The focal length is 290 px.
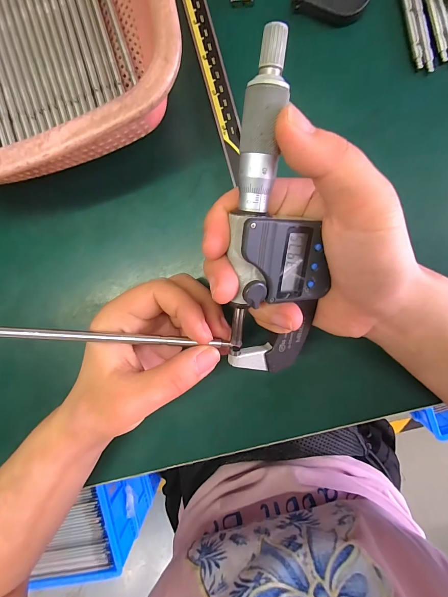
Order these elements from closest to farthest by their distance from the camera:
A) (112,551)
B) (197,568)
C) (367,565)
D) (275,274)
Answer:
(275,274) < (367,565) < (197,568) < (112,551)

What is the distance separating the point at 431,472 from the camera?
1111mm

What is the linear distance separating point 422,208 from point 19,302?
327mm

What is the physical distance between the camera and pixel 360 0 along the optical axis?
19.3 centimetres

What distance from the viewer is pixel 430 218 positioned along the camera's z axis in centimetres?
22.3

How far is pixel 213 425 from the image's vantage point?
0.752ft

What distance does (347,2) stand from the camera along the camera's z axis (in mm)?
194

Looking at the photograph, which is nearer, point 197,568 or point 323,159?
point 323,159

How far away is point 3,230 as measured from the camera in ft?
0.768

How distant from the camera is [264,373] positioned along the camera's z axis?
8.99 inches

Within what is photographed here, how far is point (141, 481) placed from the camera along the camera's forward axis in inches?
33.20

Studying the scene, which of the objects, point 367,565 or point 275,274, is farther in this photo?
point 367,565

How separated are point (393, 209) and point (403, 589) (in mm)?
209

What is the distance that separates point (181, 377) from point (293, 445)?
0.224 m

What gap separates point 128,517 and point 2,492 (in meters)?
0.766

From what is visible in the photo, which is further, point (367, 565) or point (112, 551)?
point (112, 551)

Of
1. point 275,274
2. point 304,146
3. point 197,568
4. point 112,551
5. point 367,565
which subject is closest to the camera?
point 304,146

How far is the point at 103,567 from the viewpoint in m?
0.695

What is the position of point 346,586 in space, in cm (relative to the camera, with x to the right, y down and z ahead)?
(7.2, 17.0, 17.2)

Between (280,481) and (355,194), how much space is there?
11.10 inches

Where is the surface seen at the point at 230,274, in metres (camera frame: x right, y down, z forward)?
(0.003, -0.011, 0.139)

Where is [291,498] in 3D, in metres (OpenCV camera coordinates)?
(0.064, 0.192, 0.280)

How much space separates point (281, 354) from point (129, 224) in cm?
15.5
